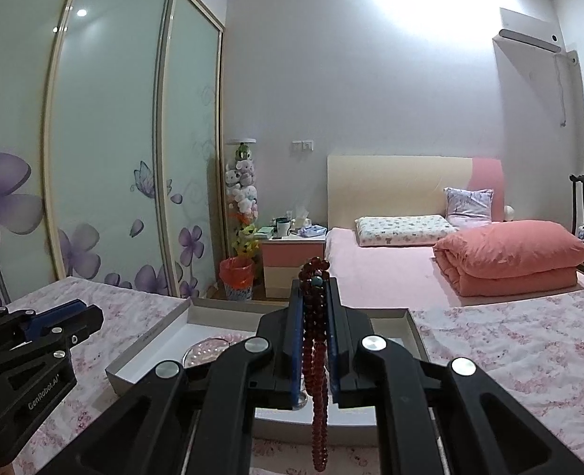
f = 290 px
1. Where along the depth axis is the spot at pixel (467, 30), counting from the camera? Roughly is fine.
Approximately 172 centimeters
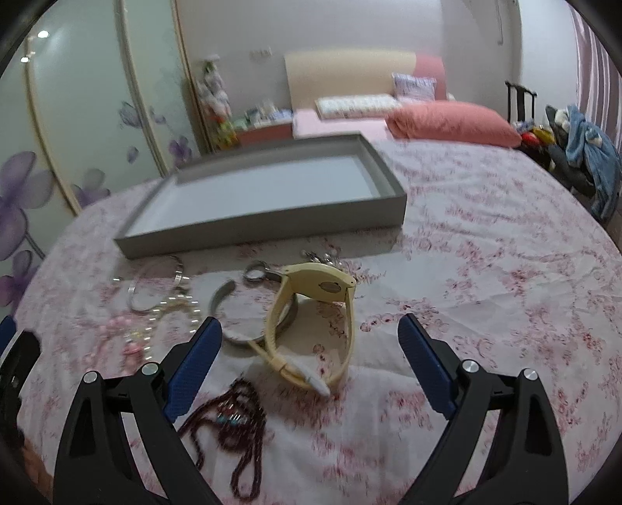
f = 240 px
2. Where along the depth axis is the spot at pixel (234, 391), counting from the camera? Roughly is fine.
Approximately 13 centimeters
